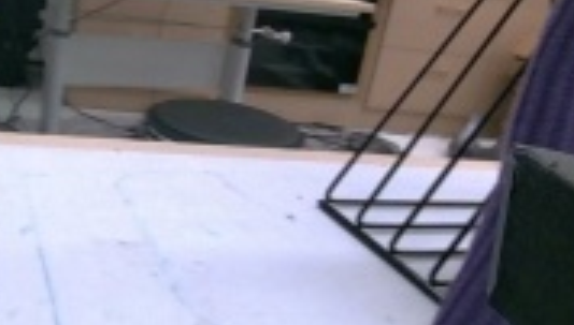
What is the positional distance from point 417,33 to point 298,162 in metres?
2.78

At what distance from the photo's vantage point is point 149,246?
0.33 metres

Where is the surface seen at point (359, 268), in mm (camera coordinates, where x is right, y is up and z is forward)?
(34, -52, 357)

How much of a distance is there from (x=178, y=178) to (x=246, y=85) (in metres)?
2.58

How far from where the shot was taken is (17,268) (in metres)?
0.28

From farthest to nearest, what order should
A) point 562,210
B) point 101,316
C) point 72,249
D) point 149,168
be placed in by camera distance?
1. point 149,168
2. point 72,249
3. point 101,316
4. point 562,210

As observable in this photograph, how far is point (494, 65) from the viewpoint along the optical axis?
3386 millimetres

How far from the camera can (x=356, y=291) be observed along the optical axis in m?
0.33

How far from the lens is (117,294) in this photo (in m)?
0.28

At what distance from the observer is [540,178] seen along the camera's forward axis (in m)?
0.10

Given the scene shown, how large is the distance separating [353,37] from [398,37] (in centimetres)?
19.3

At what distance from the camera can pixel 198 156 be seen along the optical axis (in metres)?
0.46

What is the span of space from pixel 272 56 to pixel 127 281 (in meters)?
2.73

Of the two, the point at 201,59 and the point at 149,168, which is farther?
the point at 201,59

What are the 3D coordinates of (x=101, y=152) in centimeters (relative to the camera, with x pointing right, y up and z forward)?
(-11.9, 0.6, 43.5)

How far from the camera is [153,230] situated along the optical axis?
347 mm

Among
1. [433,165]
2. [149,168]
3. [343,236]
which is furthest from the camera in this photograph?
[433,165]

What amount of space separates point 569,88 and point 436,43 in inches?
120.30

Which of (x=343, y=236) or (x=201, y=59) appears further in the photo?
(x=201, y=59)

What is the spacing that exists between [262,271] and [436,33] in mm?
3022

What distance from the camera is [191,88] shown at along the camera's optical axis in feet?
7.17

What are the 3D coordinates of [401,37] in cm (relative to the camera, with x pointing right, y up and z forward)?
(47.8, 54.5, 313.6)
